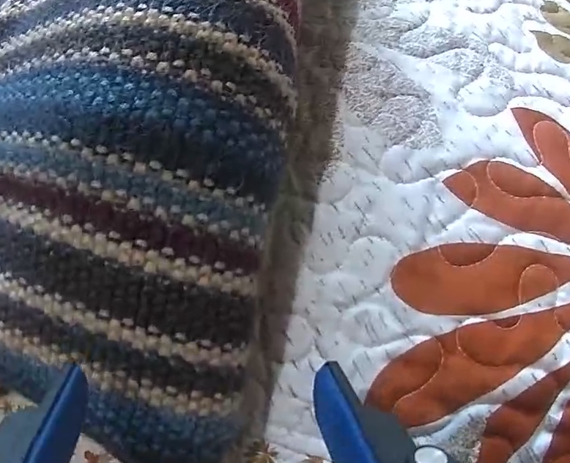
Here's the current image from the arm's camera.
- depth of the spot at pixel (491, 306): 6 in
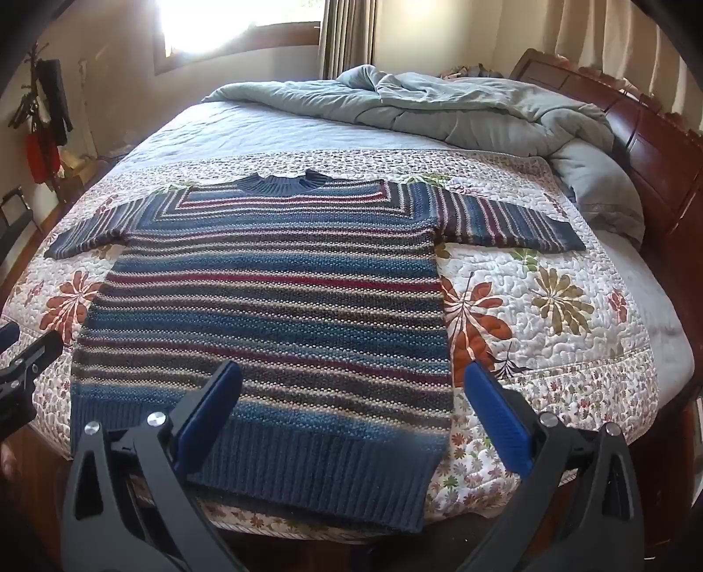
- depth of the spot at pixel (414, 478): 8 in
